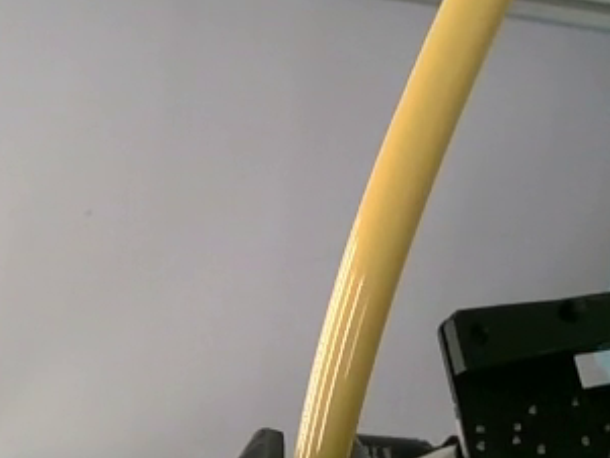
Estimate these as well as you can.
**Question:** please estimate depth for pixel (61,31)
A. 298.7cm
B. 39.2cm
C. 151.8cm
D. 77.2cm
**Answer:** D. 77.2cm

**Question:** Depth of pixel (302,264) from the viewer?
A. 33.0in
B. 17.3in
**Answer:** A. 33.0in

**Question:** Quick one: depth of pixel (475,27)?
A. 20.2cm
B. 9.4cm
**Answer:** B. 9.4cm

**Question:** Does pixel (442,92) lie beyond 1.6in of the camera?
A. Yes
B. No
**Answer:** A. Yes

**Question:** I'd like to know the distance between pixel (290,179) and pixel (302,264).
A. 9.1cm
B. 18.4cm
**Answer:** A. 9.1cm

